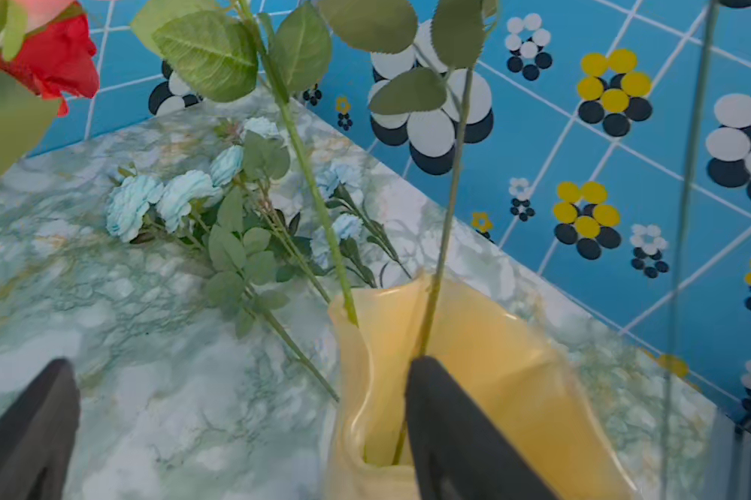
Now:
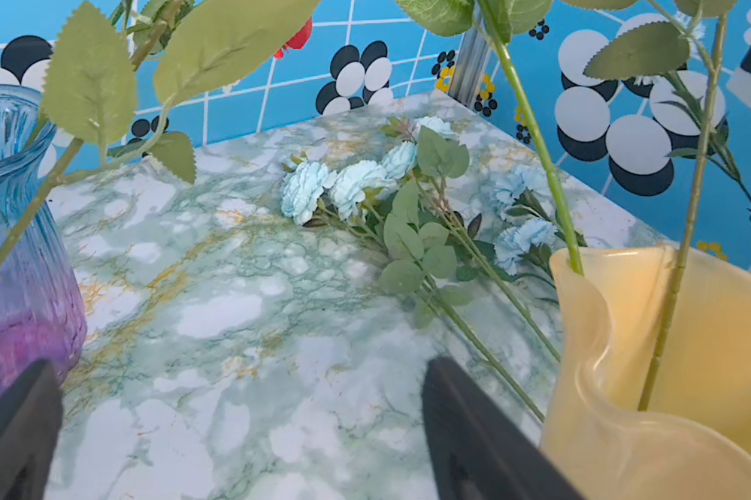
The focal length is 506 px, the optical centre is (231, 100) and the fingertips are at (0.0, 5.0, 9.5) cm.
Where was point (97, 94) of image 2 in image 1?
out of view
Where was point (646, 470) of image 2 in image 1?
out of view
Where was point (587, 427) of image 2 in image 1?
[348, 483]
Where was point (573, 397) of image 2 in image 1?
[338, 453]
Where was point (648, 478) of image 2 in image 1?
out of view
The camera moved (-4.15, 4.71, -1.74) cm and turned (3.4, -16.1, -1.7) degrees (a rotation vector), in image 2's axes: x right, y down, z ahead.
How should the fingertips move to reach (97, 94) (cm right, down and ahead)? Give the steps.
In image 1: out of view, so can't triangulate
Depth ≈ 16.7 cm
Right of the camera = (x - centre x) × depth / focal length = (97 - 231) × 16.7 / 506 = -4.4 cm
Down from the camera = (y - centre y) × depth / focal length = (94 - 100) × 16.7 / 506 = -0.2 cm
Offset = (right, down, depth) - fingertips = (-4.4, -0.2, 16.7) - (0.0, 5.0, 9.5) = (-4.4, -5.2, 7.2) cm
Is that point where the fingertips would close? no
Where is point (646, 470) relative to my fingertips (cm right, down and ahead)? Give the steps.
In image 1: out of view, so can't triangulate
Depth ≈ 19.9 cm
Right of the camera ≈ 16.3 cm
Down from the camera ≈ 13.8 cm
Offset = (right, down, depth) - fingertips = (16.3, 13.8, 19.9) - (0.0, 5.0, 9.5) = (16.3, 8.8, 10.4) cm
Is that point where the fingertips would close? no
